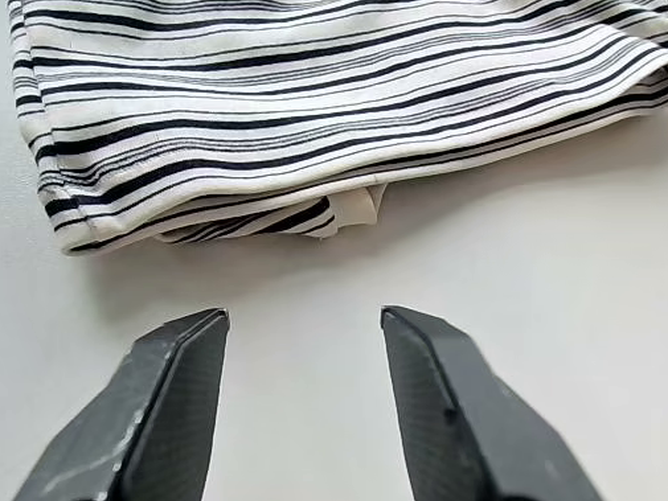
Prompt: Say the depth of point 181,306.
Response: roughly 14.3cm

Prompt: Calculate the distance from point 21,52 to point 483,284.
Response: roughly 20.6cm

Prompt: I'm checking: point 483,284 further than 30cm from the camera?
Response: no

